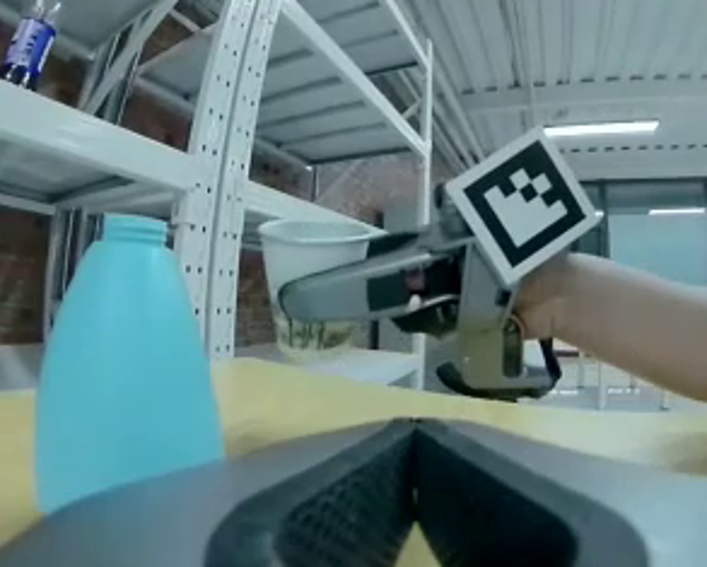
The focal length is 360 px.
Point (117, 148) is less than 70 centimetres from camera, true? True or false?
True.
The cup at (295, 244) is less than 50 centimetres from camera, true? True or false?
True.
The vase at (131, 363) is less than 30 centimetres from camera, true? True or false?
True.
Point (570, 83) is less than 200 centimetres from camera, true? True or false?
False.
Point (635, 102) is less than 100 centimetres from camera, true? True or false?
False.
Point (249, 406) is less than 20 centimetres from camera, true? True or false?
False.
